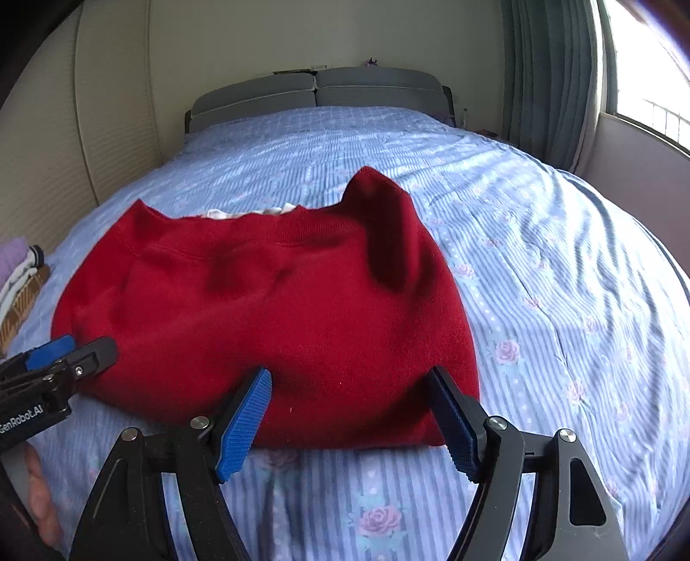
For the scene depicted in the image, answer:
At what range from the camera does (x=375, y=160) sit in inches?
17.21

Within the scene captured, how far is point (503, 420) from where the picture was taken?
0.229 feet

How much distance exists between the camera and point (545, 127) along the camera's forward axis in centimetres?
118.5

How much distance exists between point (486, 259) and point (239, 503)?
0.28 meters

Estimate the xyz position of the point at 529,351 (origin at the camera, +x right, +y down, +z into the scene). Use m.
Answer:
(0.133, 0.040, 0.160)

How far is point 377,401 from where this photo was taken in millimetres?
114

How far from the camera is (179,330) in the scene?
0.13 metres

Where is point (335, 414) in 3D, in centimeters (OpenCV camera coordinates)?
(-0.6, 5.4, 11.3)

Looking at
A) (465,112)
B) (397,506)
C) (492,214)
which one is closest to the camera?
(397,506)

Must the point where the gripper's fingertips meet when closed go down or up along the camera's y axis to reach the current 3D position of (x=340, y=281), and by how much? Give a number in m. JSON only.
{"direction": "up", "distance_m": 0.046}

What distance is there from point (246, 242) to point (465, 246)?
0.21 m

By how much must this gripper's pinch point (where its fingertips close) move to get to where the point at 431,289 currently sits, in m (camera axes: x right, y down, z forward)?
(0.047, -0.041, 0.020)

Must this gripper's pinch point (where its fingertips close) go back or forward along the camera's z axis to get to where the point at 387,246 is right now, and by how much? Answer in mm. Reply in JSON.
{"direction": "forward", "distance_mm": 46}

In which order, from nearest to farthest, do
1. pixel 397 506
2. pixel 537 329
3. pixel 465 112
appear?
pixel 397 506 < pixel 537 329 < pixel 465 112

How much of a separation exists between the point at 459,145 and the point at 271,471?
2.980 ft

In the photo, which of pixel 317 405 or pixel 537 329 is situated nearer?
pixel 317 405

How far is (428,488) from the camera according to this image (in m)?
0.11

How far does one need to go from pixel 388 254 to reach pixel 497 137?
2.40m

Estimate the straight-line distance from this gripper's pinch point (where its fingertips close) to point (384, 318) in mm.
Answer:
34

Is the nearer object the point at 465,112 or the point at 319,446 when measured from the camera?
the point at 319,446

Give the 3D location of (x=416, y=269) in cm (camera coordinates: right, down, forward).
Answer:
(4.2, -1.7, 16.0)

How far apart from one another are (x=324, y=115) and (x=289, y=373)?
135.3 cm

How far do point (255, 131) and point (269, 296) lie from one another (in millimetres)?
1264

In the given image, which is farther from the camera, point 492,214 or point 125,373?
point 492,214

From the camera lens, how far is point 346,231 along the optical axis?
195mm

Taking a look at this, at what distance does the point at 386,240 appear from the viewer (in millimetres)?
178

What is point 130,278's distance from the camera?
16.7 centimetres
